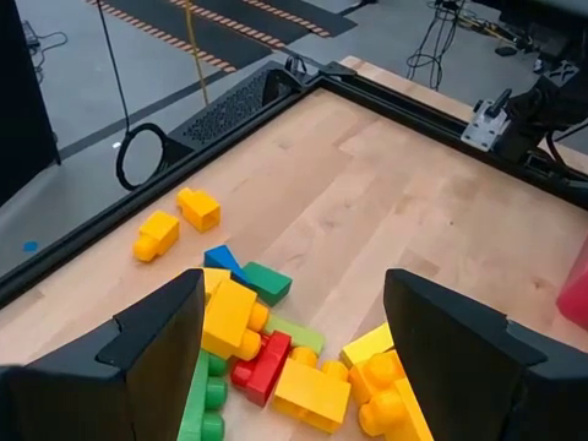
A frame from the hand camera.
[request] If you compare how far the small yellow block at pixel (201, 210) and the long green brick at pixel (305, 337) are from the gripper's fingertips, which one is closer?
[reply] The long green brick.
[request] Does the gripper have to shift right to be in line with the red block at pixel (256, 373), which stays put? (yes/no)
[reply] No.
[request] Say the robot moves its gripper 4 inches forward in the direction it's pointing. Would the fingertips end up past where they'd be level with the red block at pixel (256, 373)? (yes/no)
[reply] No.
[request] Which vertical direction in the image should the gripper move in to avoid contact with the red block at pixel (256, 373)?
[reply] Up.
